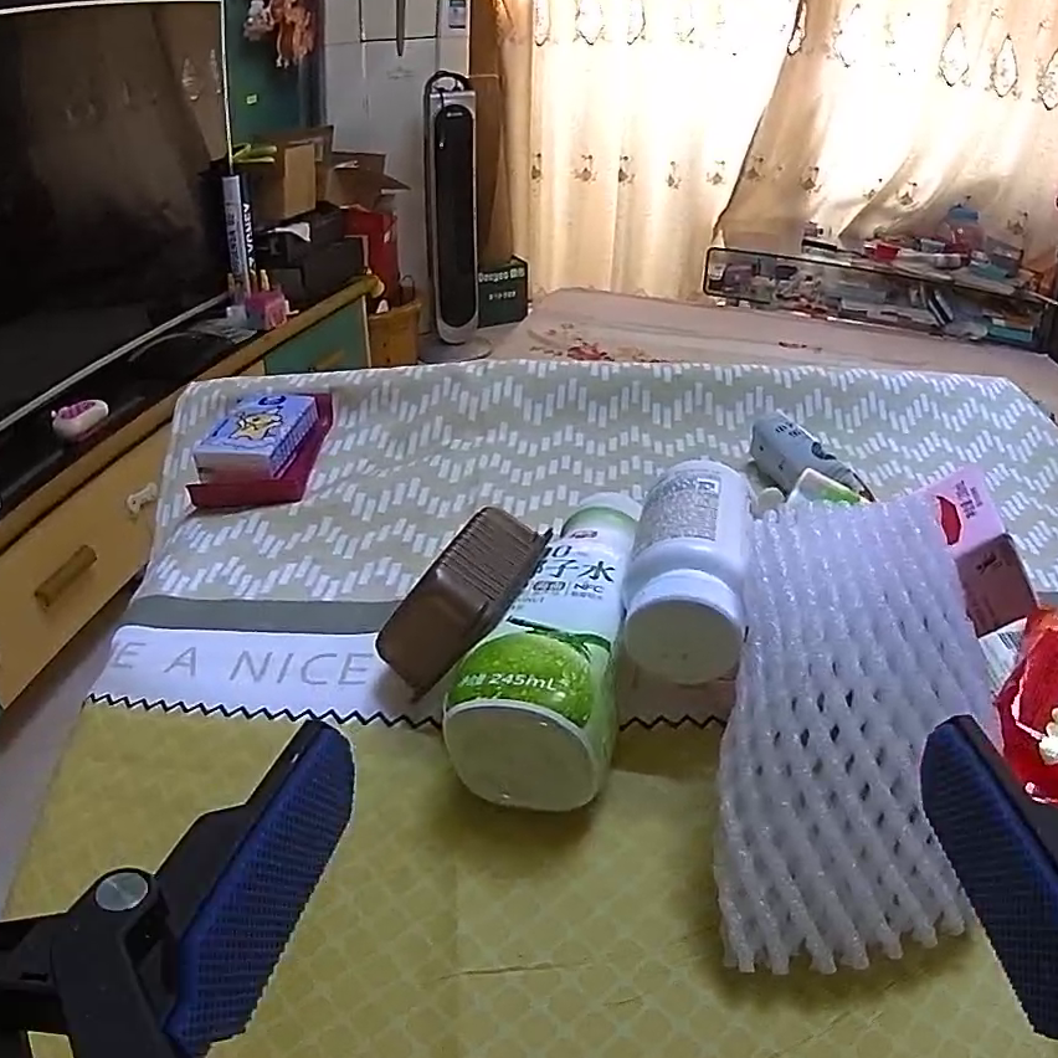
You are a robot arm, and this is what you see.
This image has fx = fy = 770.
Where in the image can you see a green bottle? (x=543, y=674)
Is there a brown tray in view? Yes.
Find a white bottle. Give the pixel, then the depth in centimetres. (x=692, y=569), 25.1 cm
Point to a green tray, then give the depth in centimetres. No green tray in this image.
